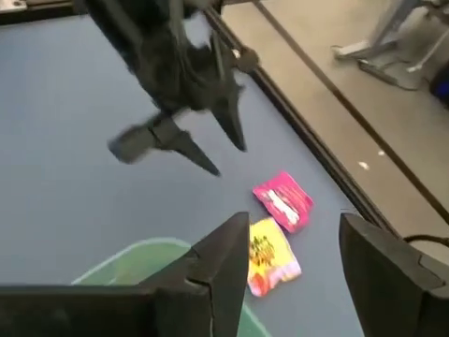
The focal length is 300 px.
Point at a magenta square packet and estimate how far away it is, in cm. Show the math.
Position in the image: (287, 201)
Endpoints: (270, 181), (305, 224)
Span in pixels = sqrt((305 - 270)^2 + (224 - 181)^2) = 55 px
Actual span ≈ 8.3 cm
Distance = focal length * actual span / span in pixels = 300 * 8.3 / 55 = 45.3 cm
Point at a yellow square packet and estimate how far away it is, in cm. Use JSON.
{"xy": [275, 267], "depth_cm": 38.9}
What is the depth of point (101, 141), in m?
0.41
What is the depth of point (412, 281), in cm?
6.1
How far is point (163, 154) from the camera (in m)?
0.43
